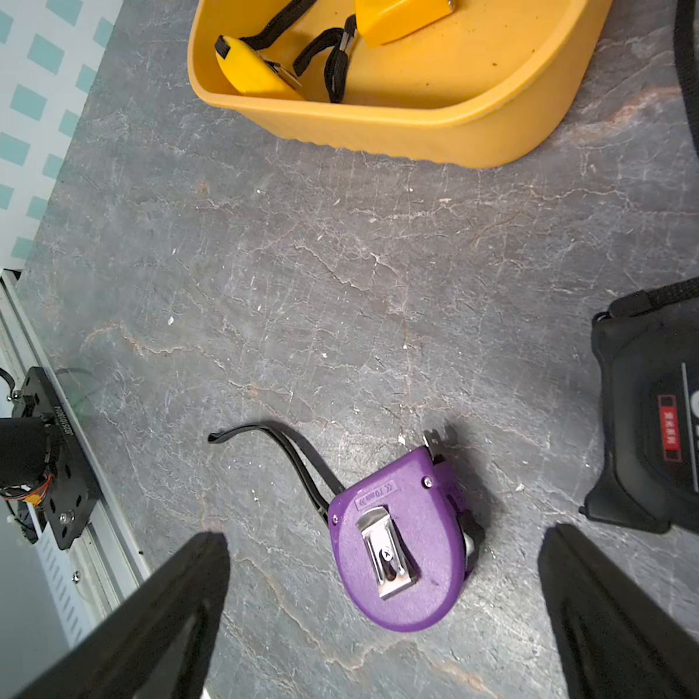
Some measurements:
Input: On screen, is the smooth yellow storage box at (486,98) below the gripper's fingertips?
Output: No.
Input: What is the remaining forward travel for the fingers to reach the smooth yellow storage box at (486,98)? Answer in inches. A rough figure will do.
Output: Around 4 in.
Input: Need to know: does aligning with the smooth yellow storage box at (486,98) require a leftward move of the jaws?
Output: No.
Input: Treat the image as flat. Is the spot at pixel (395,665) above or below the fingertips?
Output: Below.
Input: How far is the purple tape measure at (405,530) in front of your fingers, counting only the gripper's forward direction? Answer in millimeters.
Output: Around 62 mm.
